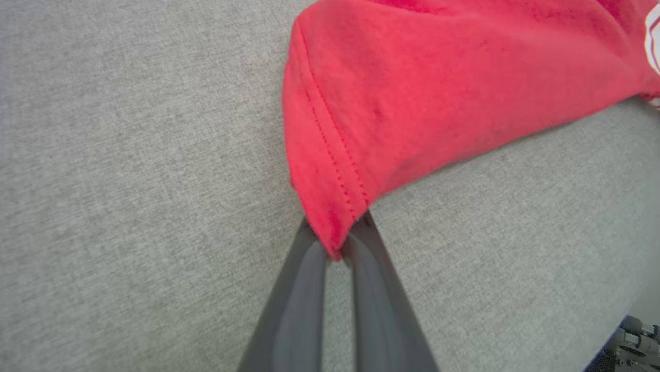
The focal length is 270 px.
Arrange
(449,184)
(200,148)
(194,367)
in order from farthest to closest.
1. (449,184)
2. (200,148)
3. (194,367)

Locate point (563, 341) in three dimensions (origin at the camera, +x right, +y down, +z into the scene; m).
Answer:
(0.113, 0.075, 0.129)

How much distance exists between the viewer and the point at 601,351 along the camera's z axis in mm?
136

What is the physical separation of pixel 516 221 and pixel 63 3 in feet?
0.85

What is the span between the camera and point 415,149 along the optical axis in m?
0.11

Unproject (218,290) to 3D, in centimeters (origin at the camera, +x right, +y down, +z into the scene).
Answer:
(-4.1, 3.9, 10.1)

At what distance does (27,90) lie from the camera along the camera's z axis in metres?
0.11

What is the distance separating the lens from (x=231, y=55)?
131mm

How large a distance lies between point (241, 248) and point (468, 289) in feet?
0.33

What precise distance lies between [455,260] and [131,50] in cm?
18.1

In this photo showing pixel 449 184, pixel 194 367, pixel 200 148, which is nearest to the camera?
pixel 194 367

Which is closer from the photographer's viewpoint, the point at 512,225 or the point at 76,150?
the point at 76,150

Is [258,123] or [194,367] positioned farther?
[258,123]

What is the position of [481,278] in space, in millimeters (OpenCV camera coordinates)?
(70, 42, 126)

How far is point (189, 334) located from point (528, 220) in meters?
0.16

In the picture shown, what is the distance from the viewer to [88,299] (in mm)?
92

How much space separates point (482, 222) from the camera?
133mm

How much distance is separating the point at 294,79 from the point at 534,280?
15.0 cm

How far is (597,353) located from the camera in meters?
0.13

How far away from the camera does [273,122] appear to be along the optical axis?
0.12m

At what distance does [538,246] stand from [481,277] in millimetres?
39

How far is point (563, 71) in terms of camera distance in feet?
0.45

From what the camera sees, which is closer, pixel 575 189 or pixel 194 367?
pixel 194 367
